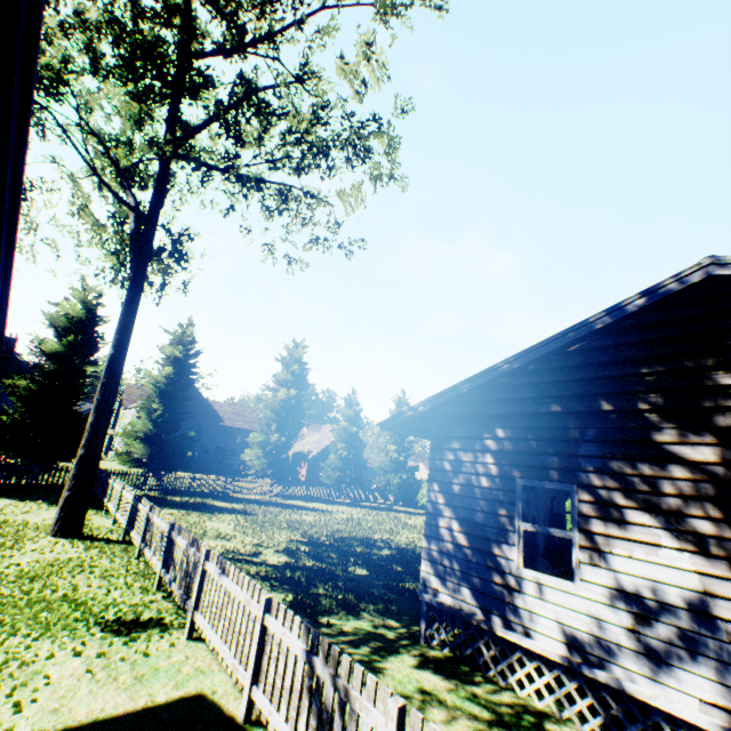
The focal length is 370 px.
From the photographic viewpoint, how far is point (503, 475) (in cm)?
699

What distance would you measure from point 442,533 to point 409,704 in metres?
2.88

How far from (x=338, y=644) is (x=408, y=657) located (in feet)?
4.27

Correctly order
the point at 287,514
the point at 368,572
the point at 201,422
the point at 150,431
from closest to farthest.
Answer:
1. the point at 368,572
2. the point at 287,514
3. the point at 150,431
4. the point at 201,422

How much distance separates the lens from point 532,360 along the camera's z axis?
6.68m

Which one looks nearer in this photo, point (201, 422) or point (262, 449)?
point (262, 449)

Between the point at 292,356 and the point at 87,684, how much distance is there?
1150 inches

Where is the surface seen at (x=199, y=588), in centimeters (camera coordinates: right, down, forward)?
(-299, 401, 657)

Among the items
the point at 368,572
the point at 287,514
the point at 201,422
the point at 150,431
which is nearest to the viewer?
the point at 368,572

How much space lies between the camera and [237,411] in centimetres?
6669

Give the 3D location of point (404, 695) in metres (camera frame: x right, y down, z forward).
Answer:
(0.59, 4.97, 5.51)

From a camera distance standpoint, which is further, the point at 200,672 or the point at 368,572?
the point at 368,572

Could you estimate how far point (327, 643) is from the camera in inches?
154

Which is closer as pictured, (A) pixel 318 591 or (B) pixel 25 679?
(B) pixel 25 679

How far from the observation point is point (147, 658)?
5.66 m

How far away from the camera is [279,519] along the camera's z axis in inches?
758

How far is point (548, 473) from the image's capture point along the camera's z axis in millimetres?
6391

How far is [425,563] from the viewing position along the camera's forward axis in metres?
7.75

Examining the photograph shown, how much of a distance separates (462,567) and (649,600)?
9.85ft

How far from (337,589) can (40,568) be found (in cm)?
699

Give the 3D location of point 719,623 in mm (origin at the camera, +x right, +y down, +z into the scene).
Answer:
(4330, 3155, 4477)

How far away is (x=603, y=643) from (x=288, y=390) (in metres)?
29.1

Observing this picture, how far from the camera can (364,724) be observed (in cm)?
331
